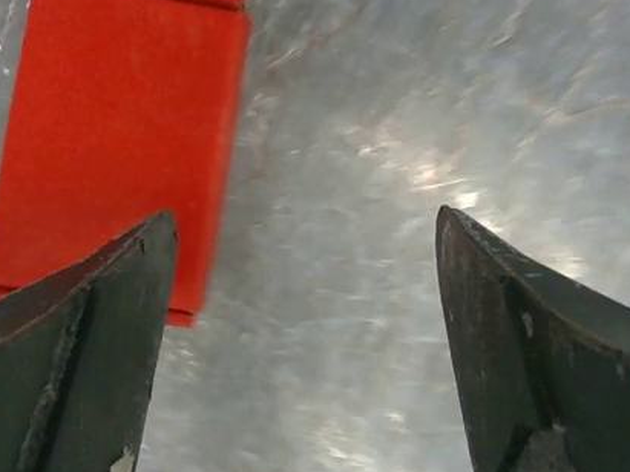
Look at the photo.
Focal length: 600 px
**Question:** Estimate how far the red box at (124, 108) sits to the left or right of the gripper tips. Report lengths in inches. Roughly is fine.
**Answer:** 3 inches to the left

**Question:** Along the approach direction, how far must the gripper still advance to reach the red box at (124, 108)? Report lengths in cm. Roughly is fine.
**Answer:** Approx. 8 centimeters

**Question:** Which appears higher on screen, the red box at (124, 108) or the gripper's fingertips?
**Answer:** The red box at (124, 108)

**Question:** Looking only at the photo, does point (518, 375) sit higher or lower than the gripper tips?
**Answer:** Lower

